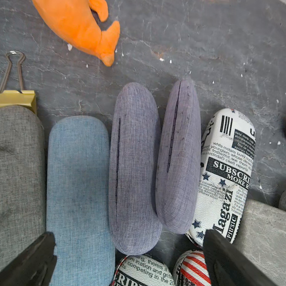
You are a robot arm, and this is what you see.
Looking at this frame, how far are the fingertips from the lilac case seen at (132, 171)?

About 6.5 centimeters

What's the offset between my fingertips and the yellow binder clip seen at (9, 97), per axis of my own frame?

13.3 centimeters to the left, 4.7 centimeters up and 13.0 centimeters forward

fingers to the blue case seen at (79, 199) how far

About 7.7 centimeters

